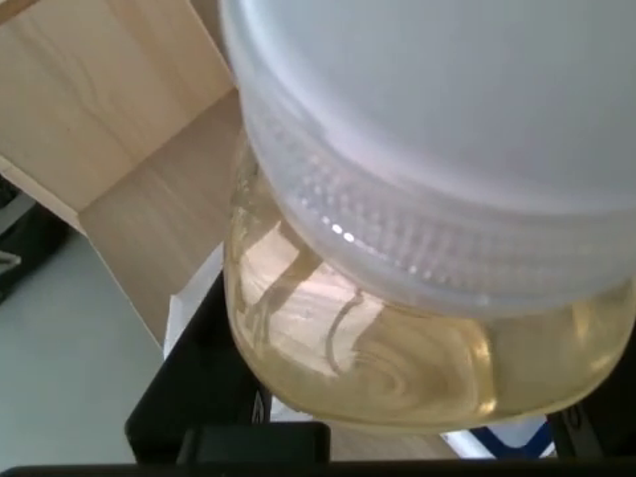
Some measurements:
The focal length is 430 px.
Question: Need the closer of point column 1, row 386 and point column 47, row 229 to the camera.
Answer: point column 1, row 386

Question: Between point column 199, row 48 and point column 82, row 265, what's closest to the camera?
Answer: point column 199, row 48

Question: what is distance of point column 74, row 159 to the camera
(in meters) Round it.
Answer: 0.7

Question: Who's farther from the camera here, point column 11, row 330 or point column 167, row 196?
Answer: point column 11, row 330

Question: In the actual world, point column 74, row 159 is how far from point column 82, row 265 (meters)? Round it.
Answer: 1.3

